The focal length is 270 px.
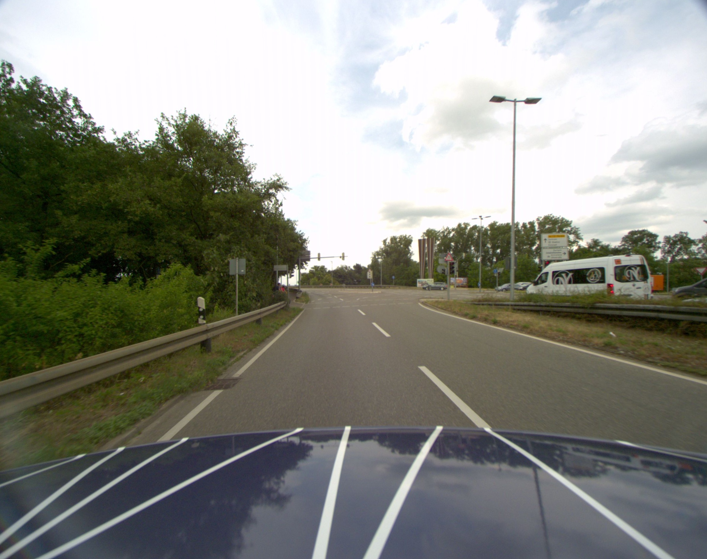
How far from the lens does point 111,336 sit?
580 cm

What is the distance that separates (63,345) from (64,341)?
0.39 ft

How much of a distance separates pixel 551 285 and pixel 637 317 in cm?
933

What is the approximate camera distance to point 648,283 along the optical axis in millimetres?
12356

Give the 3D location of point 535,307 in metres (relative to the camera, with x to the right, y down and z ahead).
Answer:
(7.22, 1.12, 10.88)

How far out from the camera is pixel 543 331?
8159 millimetres

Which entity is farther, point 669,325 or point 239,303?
point 239,303

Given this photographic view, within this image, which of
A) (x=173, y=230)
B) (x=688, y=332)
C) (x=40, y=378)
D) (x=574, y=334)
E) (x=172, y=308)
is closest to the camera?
(x=40, y=378)

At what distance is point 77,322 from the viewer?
5185 mm

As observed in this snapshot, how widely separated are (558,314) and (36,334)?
44.6 feet

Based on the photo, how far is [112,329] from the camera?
18.4 ft

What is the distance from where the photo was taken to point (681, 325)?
611 centimetres

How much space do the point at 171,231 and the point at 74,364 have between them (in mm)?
8462

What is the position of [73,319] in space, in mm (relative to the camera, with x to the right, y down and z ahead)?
(-5121, 721, 4812)

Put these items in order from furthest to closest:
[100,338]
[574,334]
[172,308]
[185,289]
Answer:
[185,289]
[172,308]
[574,334]
[100,338]

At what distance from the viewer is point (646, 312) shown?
680 centimetres

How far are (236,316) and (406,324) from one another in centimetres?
694

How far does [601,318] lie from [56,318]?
1301 centimetres

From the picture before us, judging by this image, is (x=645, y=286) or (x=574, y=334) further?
(x=645, y=286)

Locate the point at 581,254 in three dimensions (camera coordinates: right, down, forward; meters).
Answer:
(64.11, -6.94, 78.09)

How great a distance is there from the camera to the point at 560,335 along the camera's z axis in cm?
718

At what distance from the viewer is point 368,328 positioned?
414 inches

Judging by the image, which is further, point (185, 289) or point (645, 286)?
point (645, 286)
